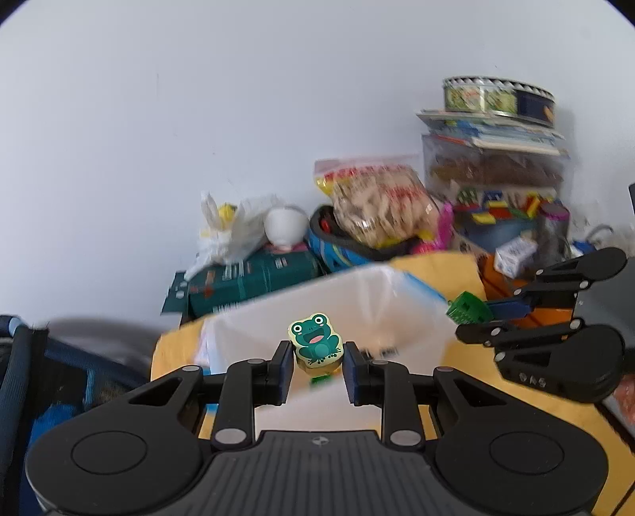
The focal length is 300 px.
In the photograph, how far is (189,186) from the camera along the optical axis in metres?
0.611

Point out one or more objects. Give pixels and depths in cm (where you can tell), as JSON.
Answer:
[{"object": "open white plastic bin", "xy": [380, 301], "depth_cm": 44.6}, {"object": "blue bag", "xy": [47, 376]}, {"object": "green block", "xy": [468, 310], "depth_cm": 21.9}, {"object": "snack bag", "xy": [377, 202], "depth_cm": 57.5}, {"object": "dark green box", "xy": [254, 278], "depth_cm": 55.1}, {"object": "frog block", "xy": [315, 344], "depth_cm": 14.3}]

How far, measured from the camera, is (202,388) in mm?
90

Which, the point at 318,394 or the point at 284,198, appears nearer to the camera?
the point at 318,394

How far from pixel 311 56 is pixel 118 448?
0.716 meters

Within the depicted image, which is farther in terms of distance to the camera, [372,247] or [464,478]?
[372,247]

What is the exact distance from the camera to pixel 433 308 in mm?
339

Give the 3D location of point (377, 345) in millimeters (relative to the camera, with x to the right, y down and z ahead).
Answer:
(97, 103, 469)

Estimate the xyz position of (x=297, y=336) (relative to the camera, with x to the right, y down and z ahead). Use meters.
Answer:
(-0.010, 0.026, 0.144)

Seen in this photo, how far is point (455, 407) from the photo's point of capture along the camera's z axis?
0.070 metres

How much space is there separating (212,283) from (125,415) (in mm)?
519

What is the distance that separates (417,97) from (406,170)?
20.9 centimetres

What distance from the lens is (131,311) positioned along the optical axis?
725 millimetres

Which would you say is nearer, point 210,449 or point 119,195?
point 210,449

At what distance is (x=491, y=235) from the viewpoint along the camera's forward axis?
22.50 inches

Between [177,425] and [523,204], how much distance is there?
71.7 centimetres

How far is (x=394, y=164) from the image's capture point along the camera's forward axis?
68.7 centimetres

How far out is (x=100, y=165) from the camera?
518mm
